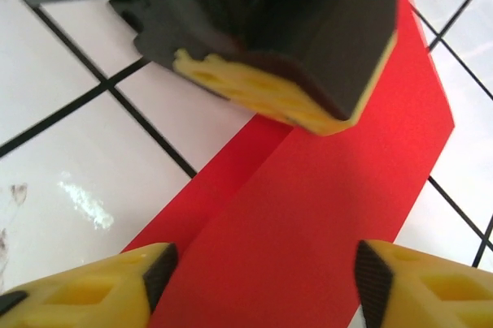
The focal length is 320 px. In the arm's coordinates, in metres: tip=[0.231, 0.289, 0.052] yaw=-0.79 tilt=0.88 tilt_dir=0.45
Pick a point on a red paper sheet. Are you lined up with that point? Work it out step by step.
Red paper sheet: pixel (303, 291)
Spot straight below the gripper: (227, 259)
Gap right in the image ≈ 0.030 m
Gap up in the image ≈ -0.012 m
Image right, in the arm's axes = (cos(yaw), sin(yaw)) = (cos(-0.79), sin(-0.79)) = (0.704, -0.710)
Image up, in the arm's axes = (-sin(yaw), cos(yaw)) = (0.710, 0.704)
Move = gap right · image right + gap up · image up = 0.030 · (0.704, -0.710) + (-0.012) · (0.710, 0.704) = (0.013, -0.030) m
New position = tip + move = (0.231, 0.289) + (0.013, -0.030) = (0.244, 0.259) m
Length of the move = √(0.013² + (-0.030)²) = 0.033 m
Lined up (within 0.02 m)? 0.033 ≥ 0.02, so no
